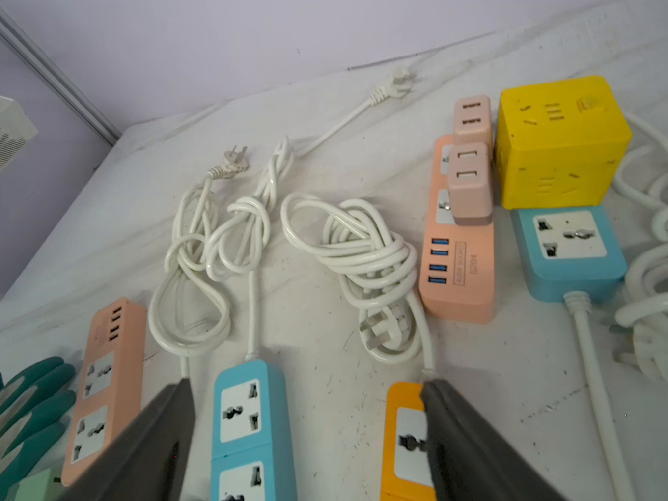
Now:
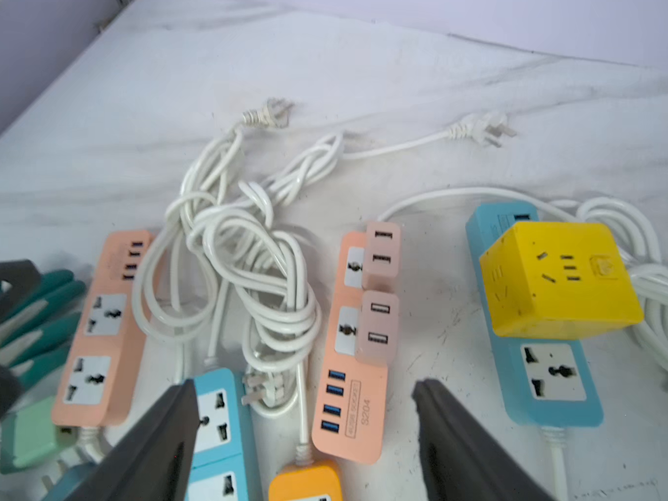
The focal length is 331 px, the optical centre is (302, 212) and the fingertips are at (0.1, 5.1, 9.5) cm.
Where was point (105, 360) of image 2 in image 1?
[103, 410]
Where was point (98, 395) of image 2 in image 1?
[100, 441]
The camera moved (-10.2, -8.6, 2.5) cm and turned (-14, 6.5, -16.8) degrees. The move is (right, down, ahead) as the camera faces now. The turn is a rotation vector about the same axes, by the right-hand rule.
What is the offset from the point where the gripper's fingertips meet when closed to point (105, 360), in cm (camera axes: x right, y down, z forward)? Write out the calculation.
Same point in image 1: (103, 410)
Lens distortion: small
Corrected for the turn = (103, 410) rotated by (14, -6.5, 16.8) degrees = (31, 257)
Disparity in y = 257 − 360 = -103 px
Pixels from centre = 257 − 212 = 45 px
Depth = (focal length × move down − pixels from centre × move ahead) / disparity = (331 × (-8.6) − 45 × 2.5) / (-103) = (-2846.6 − 112.5) / (-103) = -2959.1 / (-103) = 28.7 cm
Right of the camera ≈ -17.1 cm
Down from the camera ≈ 12.0 cm
Offset = (right, down, depth) − fingertips = (-17.1, 12.0, 28.7) − (0.1, 5.1, 9.5) = (-17.2, 6.9, 19.2) cm
Is that point where the fingertips would close? no
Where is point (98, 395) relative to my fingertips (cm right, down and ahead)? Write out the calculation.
Same point in image 1: (100, 441)
Lens distortion: small
Corrected for the turn = (100, 441) rotated by (14, -6.5, 16.8) degrees = (24, 283)
Disparity in y = 283 − 395 = -112 px
Pixels from centre = 283 − 212 = 71 px
Depth = (focal length × move down − pixels from centre × move ahead) / disparity = (331 × (-8.6) − 71 × 2.5) / (-112) = (-2846.6 − 177.5) / (-112) = -3024.1 / (-112) = 27.0 cm
Right of the camera ≈ -16.7 cm
Down from the camera ≈ 13.9 cm
Offset = (right, down, depth) − fingertips = (-16.7, 13.9, 27.0) − (0.1, 5.1, 9.5) = (-16.8, 8.8, 17.5) cm
Is that point where the fingertips would close? no
